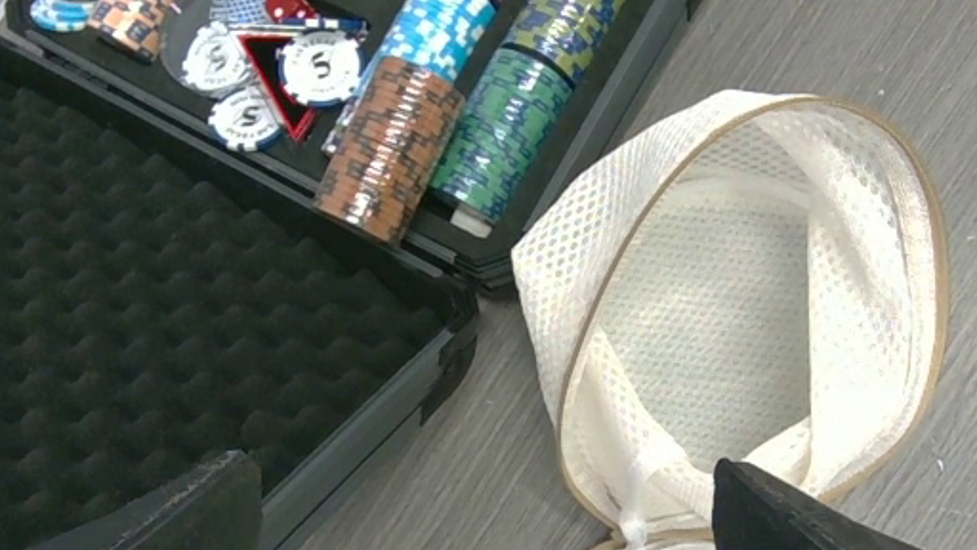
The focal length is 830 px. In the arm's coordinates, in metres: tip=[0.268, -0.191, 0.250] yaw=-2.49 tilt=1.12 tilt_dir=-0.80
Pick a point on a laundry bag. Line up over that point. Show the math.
Laundry bag: pixel (731, 262)
Going straight down, the gripper lands at: (616, 528)
Error right in the image ≈ 0.057 m
Error up in the image ≈ 0.119 m
Image right, in the arm's axes = (cos(yaw), sin(yaw)) = (cos(-2.49), sin(-2.49)) = (-0.795, -0.606)
Image up, in the arm's axes = (-sin(yaw), cos(yaw)) = (0.606, -0.795)
Move = error right * image right + error up * image up = 0.057 * (-0.795, -0.606) + 0.119 * (0.606, -0.795) = (0.027, -0.129) m
Goal = tip + move = (0.268, -0.191) + (0.027, -0.129) = (0.295, -0.320) m
Length of the move = sqrt(0.027^2 + (-0.129)^2) = 0.132 m
Lined up already (within 0.02 m)? 0.132 >= 0.02, so no
